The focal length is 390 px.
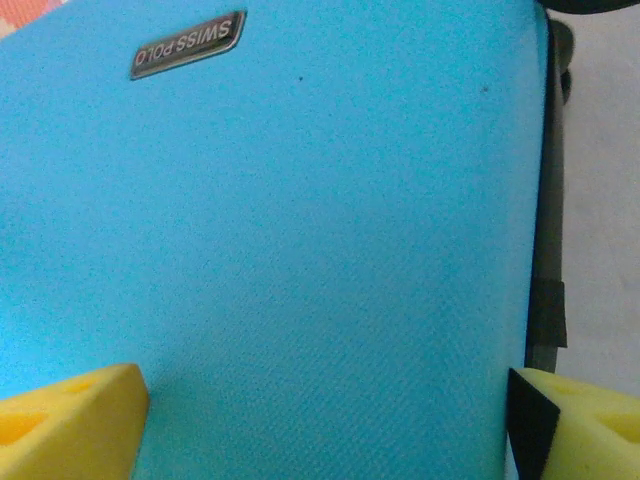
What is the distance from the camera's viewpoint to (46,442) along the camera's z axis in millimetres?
63

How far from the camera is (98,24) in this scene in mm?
198

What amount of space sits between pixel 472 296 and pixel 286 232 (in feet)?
0.159

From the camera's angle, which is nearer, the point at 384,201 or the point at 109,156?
the point at 384,201

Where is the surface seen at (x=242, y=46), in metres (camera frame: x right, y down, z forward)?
(-0.026, -0.071, 0.141)

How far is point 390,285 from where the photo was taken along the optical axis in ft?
0.298

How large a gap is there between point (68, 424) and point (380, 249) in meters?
0.071

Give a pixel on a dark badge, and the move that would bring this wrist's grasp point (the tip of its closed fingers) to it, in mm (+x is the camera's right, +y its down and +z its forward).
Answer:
[188, 45], offset (-52, -114, 63)

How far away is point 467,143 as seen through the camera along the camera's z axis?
3.81 inches

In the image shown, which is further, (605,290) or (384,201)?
(605,290)

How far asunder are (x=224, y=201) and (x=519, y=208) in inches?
3.20

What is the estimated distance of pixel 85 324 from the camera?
4.77 inches

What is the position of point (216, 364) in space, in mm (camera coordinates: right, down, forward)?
(-25, 31, 99)

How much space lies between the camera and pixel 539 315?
0.109 metres

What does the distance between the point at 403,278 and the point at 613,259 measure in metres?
0.204

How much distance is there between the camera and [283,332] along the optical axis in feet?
0.314

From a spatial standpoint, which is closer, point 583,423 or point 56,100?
point 583,423

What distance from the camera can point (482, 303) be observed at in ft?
0.283
